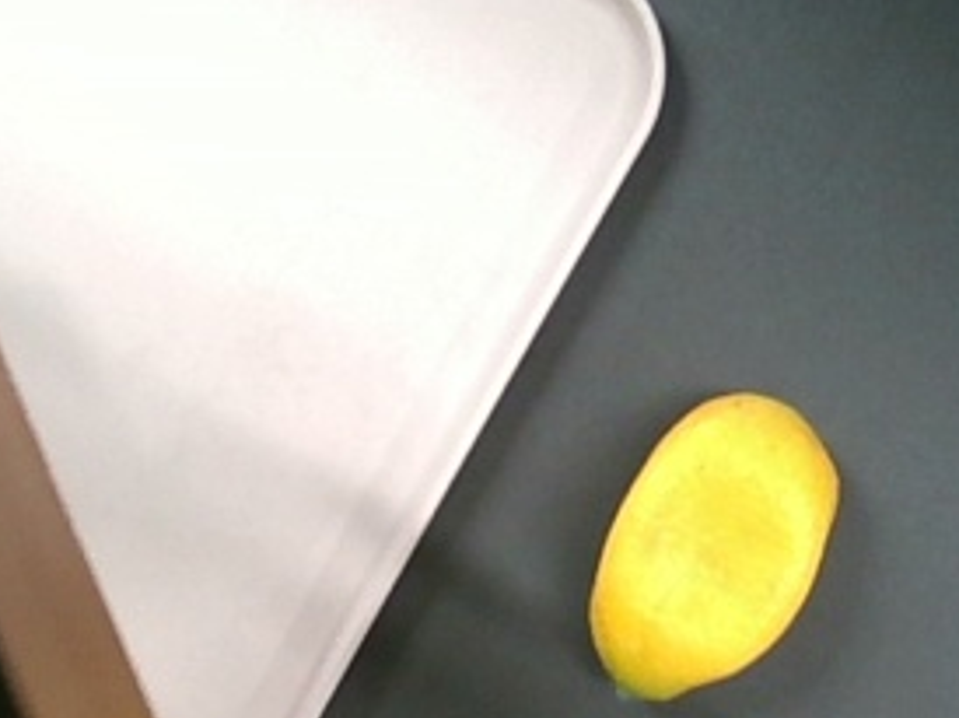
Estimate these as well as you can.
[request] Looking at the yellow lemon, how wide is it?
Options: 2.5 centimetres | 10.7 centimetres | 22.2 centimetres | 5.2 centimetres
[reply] 5.2 centimetres
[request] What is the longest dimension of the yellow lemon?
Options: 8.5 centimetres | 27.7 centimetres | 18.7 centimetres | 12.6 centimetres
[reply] 8.5 centimetres
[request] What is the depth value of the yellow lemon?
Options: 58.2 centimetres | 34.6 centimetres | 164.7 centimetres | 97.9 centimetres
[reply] 34.6 centimetres
